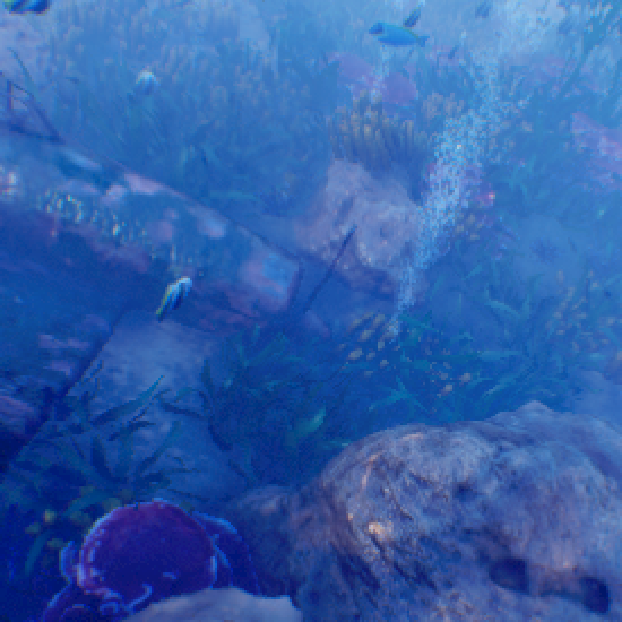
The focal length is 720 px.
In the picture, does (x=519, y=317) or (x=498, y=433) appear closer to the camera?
(x=498, y=433)

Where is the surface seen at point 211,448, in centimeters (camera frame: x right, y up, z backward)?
(-103, -154, -794)

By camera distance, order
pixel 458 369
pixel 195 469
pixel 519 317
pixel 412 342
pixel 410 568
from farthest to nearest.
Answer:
pixel 519 317, pixel 458 369, pixel 412 342, pixel 195 469, pixel 410 568

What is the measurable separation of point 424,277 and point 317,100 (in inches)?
203

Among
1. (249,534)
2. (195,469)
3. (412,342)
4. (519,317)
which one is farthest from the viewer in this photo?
(519,317)

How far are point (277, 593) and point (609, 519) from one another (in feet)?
9.83

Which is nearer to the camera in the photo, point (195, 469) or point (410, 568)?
point (410, 568)

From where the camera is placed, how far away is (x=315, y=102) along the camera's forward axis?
14.5 meters

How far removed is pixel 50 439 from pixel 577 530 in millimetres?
4900

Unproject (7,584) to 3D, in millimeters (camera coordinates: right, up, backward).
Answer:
(-2322, -2173, -5807)

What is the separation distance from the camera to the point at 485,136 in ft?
41.1

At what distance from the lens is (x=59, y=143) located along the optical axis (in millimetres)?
8888

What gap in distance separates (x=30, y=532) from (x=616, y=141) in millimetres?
11741

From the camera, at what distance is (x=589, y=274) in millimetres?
11901

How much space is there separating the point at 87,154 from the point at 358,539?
561 cm

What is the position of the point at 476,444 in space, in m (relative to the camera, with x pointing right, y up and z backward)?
(1.45, -1.17, -6.02)

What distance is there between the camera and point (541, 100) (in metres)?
14.1

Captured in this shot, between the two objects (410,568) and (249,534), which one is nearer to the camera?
(410,568)

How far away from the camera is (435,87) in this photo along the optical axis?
45.9 ft

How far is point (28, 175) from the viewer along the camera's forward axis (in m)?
8.61

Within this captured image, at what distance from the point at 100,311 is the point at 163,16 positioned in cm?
949

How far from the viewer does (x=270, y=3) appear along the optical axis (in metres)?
17.1

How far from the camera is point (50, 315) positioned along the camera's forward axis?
802 cm
